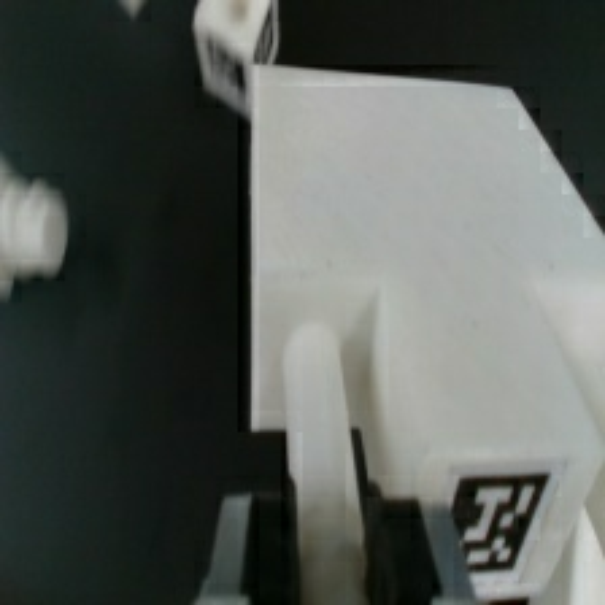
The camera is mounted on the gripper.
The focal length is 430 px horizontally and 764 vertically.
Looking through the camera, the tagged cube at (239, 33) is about 0.201 m away.
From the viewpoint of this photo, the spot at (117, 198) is 0.213 m away.
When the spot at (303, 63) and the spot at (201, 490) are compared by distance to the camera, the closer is the spot at (201, 490).
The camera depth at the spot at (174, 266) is 0.208 m.
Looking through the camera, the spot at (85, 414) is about 0.196 m away.
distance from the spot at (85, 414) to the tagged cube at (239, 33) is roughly 0.122 m
